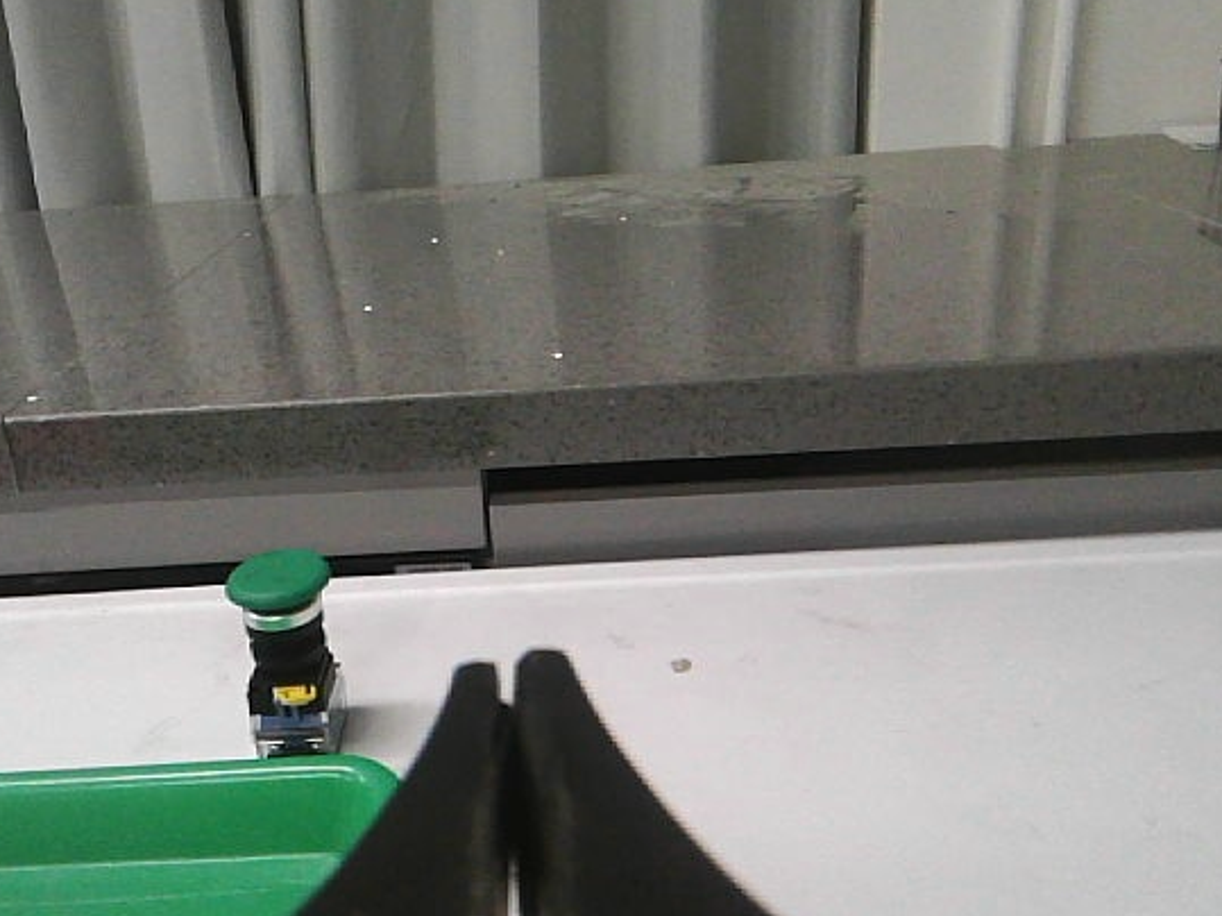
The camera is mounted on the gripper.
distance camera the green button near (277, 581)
Approximately 0.411m
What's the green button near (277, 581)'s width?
Approximately 0.038m
